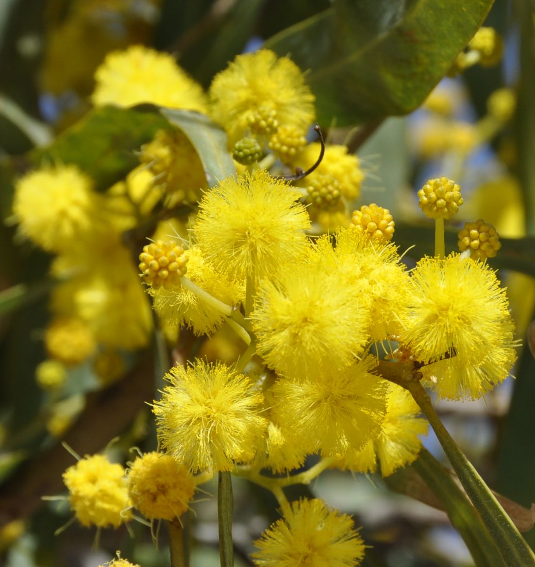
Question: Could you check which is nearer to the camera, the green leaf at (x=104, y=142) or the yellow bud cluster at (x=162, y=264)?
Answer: The yellow bud cluster.

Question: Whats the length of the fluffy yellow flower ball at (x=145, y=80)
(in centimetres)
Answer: 1.6 centimetres.

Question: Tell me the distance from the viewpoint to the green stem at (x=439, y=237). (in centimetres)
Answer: 11.4 centimetres.

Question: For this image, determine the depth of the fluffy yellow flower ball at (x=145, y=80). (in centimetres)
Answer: 16.7 centimetres.

